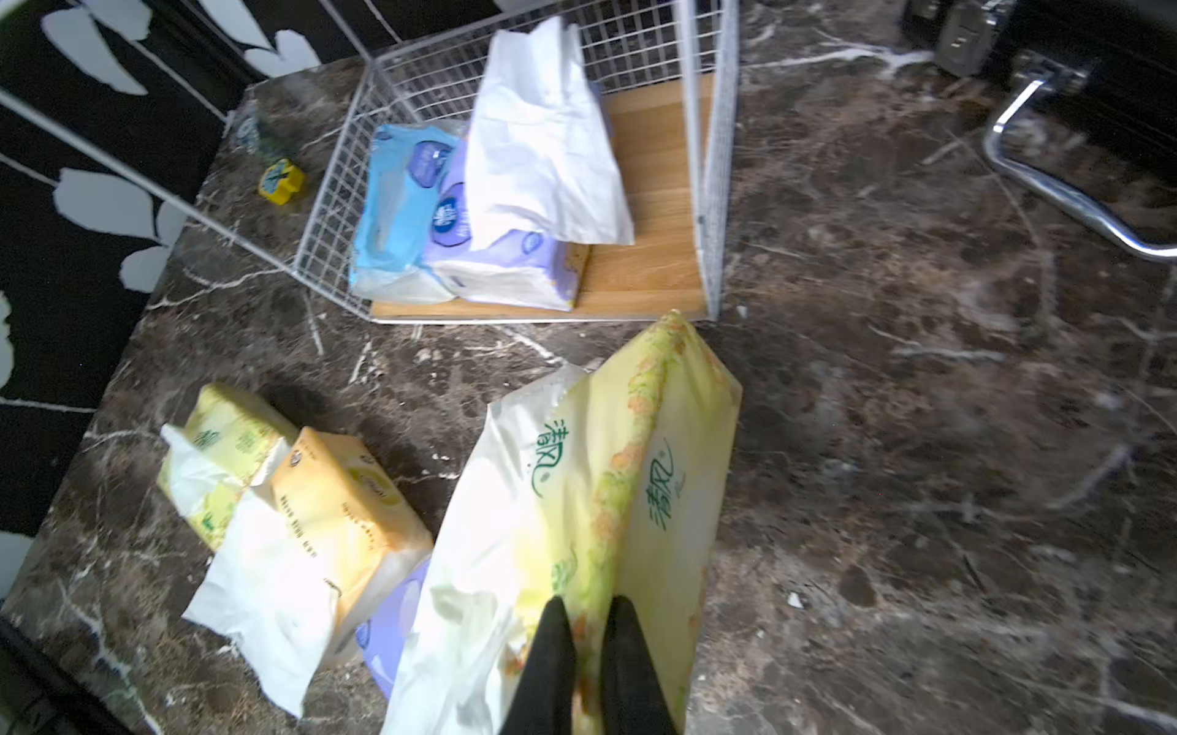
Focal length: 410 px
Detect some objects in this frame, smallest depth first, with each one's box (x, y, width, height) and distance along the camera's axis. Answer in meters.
- purple tissue packet: [356, 558, 73, 140]; 0.221 m
- purple tissue packet: [422, 141, 166, 170]; 0.247 m
- blue tissue packet: [351, 124, 109, 180]; 0.332 m
- small yellow object: [258, 159, 47, 46]; 0.485 m

